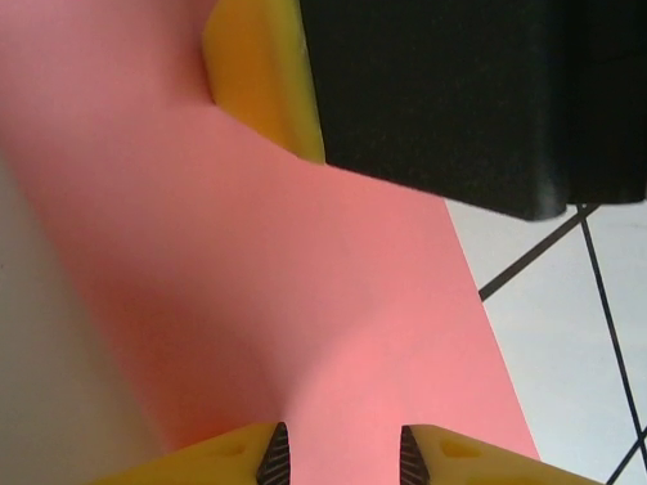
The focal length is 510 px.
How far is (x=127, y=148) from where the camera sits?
97 millimetres

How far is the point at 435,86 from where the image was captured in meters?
0.065

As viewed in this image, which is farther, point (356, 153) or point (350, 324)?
point (350, 324)

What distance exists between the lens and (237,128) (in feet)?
0.358

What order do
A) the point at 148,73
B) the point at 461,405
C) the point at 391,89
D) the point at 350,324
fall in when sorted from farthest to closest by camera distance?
1. the point at 461,405
2. the point at 350,324
3. the point at 148,73
4. the point at 391,89

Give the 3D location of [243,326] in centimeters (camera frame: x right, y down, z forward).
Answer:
(-1.7, 1.8, 10.9)

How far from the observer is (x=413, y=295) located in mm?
135

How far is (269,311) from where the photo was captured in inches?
4.40

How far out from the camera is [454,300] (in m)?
0.144

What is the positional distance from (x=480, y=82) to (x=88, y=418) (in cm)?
8.6

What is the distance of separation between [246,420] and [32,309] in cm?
4.7

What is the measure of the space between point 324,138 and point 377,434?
0.270ft

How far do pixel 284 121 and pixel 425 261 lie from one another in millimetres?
70

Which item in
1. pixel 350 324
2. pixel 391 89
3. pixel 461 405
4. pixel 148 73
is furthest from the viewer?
pixel 461 405

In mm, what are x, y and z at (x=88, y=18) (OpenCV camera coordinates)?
(-43, -40, 94)

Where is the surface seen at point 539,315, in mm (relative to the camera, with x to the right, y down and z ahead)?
(72, 24, 166)

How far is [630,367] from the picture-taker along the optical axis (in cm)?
19.8

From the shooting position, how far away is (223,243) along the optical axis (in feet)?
0.350

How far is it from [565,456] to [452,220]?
3.89 inches

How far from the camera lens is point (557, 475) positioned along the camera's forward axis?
0.068 m

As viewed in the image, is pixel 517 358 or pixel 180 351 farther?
pixel 517 358

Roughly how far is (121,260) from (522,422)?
5.21 inches

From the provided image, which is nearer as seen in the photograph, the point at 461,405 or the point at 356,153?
the point at 356,153
